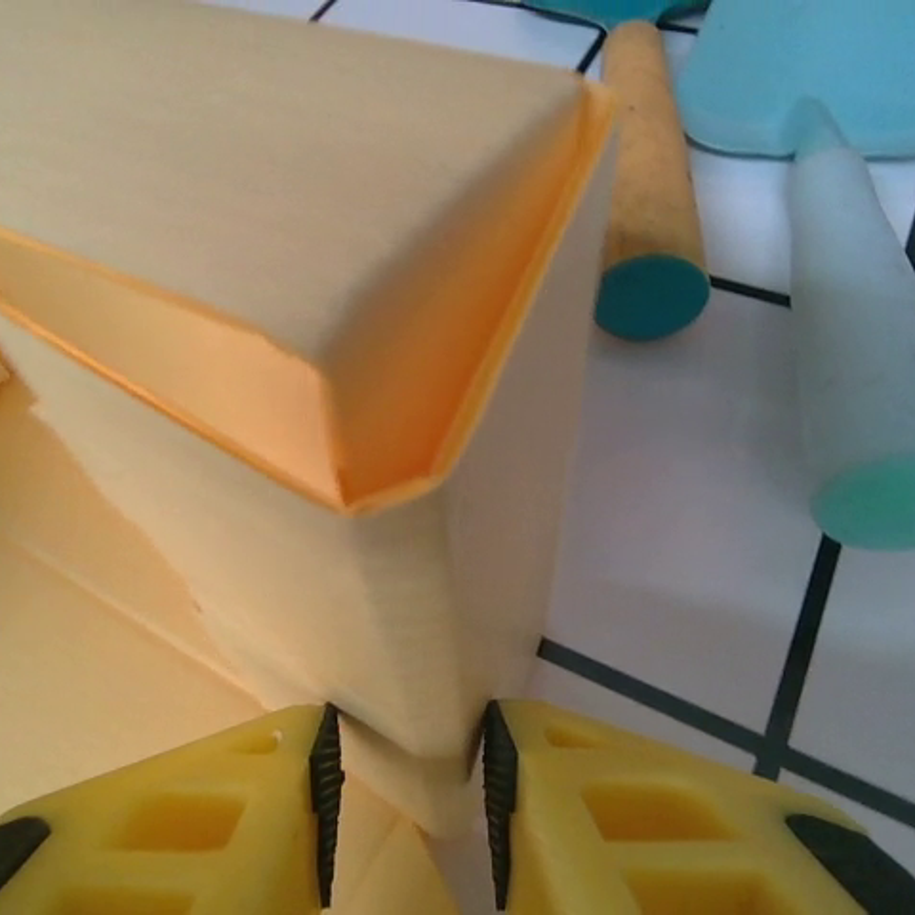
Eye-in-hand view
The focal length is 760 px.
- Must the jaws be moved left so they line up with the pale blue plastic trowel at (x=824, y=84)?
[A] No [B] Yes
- [A] No
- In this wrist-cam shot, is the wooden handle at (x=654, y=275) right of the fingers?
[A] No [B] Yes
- [B] Yes
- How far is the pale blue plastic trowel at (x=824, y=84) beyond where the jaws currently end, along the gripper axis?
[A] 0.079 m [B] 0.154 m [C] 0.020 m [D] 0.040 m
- [B] 0.154 m
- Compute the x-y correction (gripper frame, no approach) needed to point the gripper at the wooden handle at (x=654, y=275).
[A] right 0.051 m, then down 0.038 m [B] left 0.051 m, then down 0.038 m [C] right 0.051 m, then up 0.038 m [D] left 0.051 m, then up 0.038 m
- [C] right 0.051 m, then up 0.038 m
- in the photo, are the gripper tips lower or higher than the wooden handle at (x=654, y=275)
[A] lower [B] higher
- [A] lower
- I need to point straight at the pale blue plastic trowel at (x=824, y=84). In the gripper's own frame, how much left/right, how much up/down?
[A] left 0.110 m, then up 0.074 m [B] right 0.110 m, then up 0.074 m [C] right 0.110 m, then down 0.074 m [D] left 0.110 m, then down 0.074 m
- [B] right 0.110 m, then up 0.074 m
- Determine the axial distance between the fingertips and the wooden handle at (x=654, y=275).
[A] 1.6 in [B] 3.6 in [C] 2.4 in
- [B] 3.6 in
